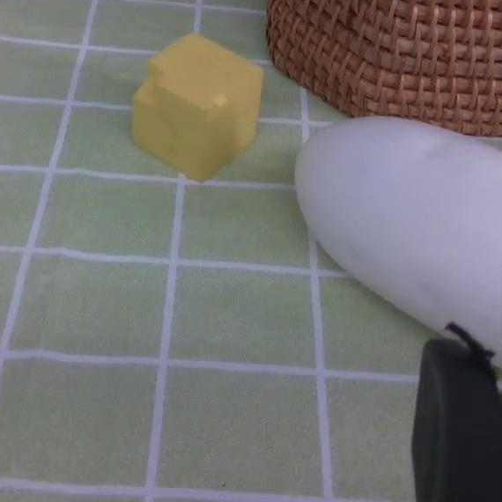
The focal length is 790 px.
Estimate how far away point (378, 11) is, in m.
0.28
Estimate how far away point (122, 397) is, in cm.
22.5
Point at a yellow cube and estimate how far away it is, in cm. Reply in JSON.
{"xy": [195, 115], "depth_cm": 26.8}
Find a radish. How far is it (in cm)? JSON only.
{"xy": [465, 234], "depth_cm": 21.4}
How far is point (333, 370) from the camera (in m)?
0.24
